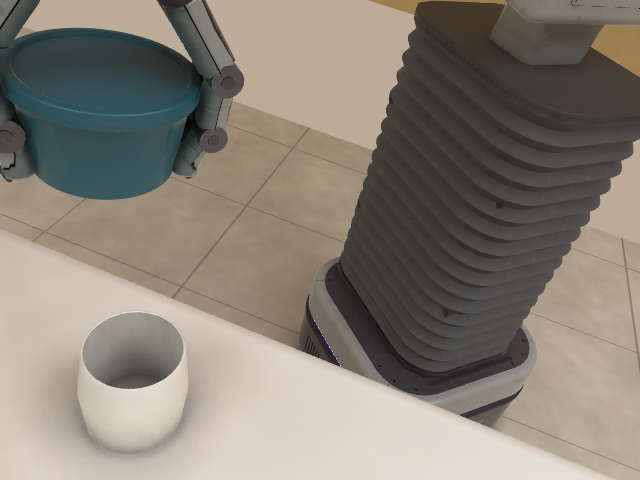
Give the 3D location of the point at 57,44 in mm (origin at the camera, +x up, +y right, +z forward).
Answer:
(100, -134, 298)

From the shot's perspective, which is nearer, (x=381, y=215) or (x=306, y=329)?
(x=381, y=215)

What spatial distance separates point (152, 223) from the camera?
1.85 meters

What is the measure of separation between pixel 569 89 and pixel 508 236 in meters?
0.26

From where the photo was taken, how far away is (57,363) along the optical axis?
1.510ft

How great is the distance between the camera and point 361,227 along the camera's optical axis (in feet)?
4.34

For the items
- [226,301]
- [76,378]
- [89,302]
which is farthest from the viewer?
[226,301]

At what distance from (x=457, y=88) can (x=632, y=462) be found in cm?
114.4

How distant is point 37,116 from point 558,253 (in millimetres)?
1053

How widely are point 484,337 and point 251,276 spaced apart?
762mm

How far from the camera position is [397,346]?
1.27 meters

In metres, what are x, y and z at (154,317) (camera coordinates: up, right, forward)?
(-0.056, -0.120, 0.423)

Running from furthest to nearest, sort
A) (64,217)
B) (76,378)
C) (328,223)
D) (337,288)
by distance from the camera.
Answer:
(328,223) > (64,217) > (337,288) > (76,378)

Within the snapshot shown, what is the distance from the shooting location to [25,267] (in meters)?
0.53

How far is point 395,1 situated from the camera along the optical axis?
155.76 inches

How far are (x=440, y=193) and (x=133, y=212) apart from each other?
1145mm

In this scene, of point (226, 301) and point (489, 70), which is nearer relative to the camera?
point (489, 70)

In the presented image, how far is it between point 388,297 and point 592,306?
40.96 inches

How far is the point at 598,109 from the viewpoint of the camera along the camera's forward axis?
876 mm

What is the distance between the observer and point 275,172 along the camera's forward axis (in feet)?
7.21

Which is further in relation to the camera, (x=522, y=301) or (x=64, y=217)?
(x=64, y=217)

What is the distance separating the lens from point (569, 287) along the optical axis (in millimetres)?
2022

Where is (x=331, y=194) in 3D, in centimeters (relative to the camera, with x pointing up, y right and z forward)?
(16.8, 4.3, 216.2)
